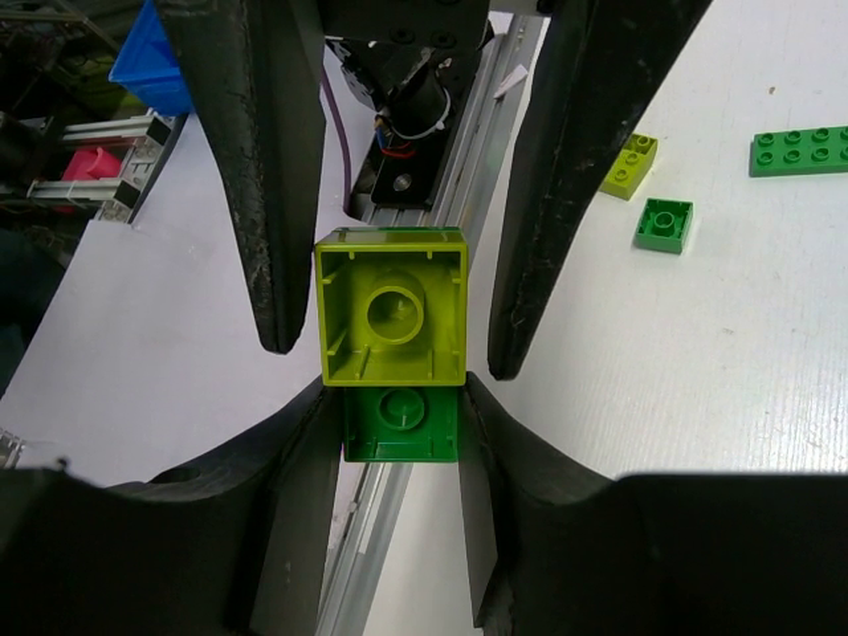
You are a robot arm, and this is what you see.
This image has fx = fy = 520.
1. To reach the stray green brick @ 667,219, does the blue bin @ 142,60 need to go left or right, judging by the image?
right
2. With the camera as the reference point, is the stray green brick @ 667,219 farther or closer than the blue bin @ 142,60?
closer
3. Image-space vertical direction needed to move the stray green brick @ 667,219 onto the blue bin @ 142,60: up or down?
up
4. Is the stray green brick @ 667,219 narrow enough to fit between gripper fingers opened all the way to 0.02 m?
no
